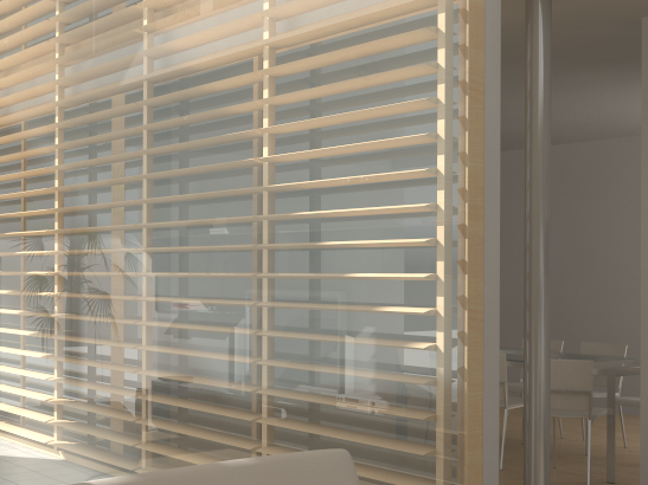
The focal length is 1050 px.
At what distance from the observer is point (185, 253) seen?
371 cm

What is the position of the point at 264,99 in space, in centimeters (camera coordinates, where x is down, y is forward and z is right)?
(-52, 392, -21)

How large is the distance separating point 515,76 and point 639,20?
165 cm

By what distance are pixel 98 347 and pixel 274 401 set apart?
28.5 inches

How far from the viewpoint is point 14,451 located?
11.0 feet

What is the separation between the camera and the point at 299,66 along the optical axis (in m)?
4.01

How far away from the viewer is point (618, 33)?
5727mm

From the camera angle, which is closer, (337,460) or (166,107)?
(337,460)

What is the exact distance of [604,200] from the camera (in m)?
10.2

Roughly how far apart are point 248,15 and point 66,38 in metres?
0.70

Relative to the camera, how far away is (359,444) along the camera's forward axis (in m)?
4.14

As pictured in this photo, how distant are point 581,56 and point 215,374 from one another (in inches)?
142

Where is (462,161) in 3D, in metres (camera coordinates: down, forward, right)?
(-0.35, 4.51, 0.60)

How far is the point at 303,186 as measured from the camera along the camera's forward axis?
13.2ft

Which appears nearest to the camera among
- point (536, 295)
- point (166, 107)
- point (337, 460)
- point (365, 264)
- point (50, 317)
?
point (337, 460)

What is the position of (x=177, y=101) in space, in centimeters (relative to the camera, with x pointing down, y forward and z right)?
(-49, 370, -50)

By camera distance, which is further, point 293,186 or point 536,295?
point 536,295

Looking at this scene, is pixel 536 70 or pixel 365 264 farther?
pixel 536 70

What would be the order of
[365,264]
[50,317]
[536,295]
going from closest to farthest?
[50,317] → [365,264] → [536,295]

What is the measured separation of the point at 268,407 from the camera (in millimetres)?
3896

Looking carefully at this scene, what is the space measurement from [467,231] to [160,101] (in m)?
1.52

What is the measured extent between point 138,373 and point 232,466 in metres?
0.82

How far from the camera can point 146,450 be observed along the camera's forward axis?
360 cm
